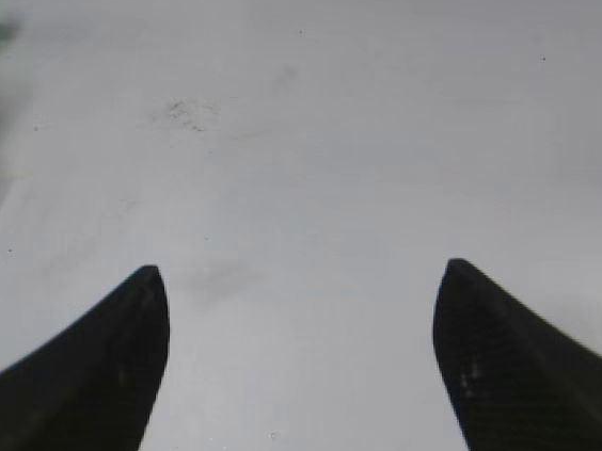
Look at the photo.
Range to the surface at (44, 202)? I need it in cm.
The depth is 42.9 centimetres.
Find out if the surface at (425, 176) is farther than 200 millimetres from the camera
Yes.
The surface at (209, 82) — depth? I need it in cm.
Around 49.9 centimetres.
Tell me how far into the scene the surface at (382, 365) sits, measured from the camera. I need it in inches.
About 12.9 inches from the camera.
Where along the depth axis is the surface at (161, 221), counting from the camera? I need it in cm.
Around 40.7 centimetres.
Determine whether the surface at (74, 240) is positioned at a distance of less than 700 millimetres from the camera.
Yes.
